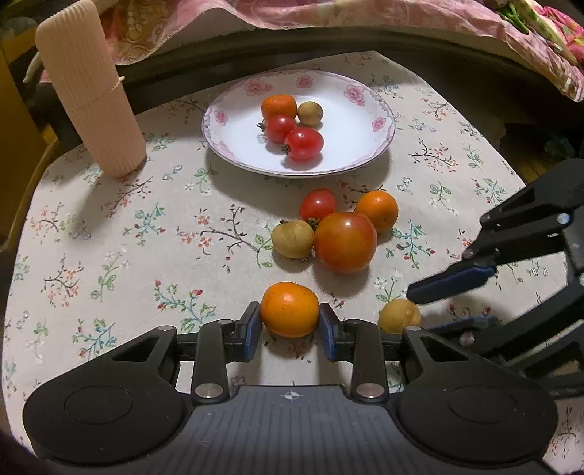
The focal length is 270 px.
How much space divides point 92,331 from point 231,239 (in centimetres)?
13.6

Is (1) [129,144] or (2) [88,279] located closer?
(2) [88,279]

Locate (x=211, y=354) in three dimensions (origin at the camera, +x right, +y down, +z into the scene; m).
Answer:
(-0.025, 0.034, 0.079)

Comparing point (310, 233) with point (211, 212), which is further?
point (211, 212)

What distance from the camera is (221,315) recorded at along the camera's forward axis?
17.5 cm

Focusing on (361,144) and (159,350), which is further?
(361,144)

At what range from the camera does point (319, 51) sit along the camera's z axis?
0.27 meters

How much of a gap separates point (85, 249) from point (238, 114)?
20.6 cm

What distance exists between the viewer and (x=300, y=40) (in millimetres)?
268

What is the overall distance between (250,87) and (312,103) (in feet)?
0.27

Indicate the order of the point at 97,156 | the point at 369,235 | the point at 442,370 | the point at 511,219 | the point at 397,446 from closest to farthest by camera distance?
1. the point at 397,446
2. the point at 442,370
3. the point at 511,219
4. the point at 369,235
5. the point at 97,156

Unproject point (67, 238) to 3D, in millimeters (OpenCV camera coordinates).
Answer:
(-222, -8, 203)

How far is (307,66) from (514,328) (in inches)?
13.25

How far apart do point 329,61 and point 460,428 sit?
1.206 ft

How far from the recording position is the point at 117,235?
0.20 metres

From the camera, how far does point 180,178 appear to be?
237mm

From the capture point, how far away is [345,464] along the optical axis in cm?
3.8

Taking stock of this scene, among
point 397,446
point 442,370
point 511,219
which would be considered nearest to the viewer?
point 397,446

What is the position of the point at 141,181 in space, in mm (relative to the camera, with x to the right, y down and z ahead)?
(-150, -64, 238)

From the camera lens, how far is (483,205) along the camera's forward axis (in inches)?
8.53

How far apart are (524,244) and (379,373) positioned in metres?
0.11

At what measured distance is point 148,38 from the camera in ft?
0.66

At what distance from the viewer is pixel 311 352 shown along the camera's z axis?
16.3 cm
